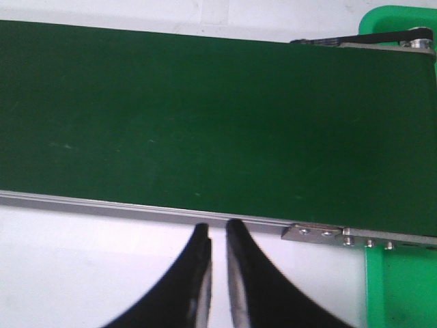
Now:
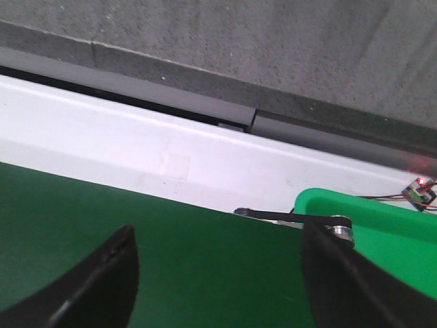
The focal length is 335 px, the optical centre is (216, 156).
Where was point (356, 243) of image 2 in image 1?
[435, 65]
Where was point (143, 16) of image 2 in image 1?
out of view
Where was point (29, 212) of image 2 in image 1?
[68, 71]
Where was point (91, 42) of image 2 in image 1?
out of view
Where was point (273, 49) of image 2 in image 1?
out of view
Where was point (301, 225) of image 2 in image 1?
[370, 44]
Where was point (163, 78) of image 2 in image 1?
out of view
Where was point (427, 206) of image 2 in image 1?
out of view
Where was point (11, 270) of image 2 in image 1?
[67, 128]
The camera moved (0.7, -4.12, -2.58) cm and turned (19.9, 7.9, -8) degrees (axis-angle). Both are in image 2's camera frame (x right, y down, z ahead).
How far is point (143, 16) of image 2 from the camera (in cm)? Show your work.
Same point in image 1: out of view, so can't triangulate
Estimated depth: about 46.8 cm
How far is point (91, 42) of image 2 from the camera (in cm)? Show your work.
Same point in image 1: out of view, so can't triangulate
Estimated depth: about 41.2 cm
